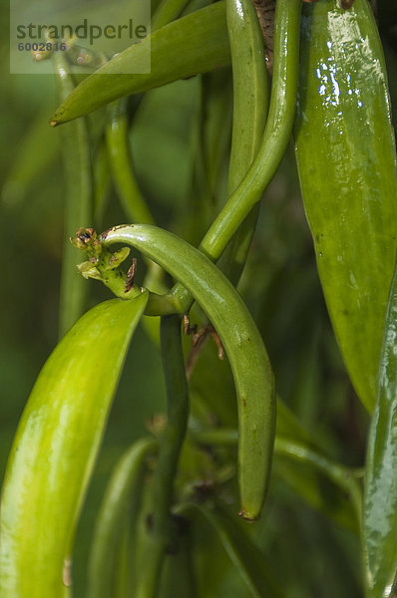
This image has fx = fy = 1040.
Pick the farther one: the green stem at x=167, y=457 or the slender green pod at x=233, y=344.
the green stem

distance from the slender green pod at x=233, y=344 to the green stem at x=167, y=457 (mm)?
98 millimetres

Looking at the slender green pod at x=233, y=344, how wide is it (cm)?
1.3 centimetres

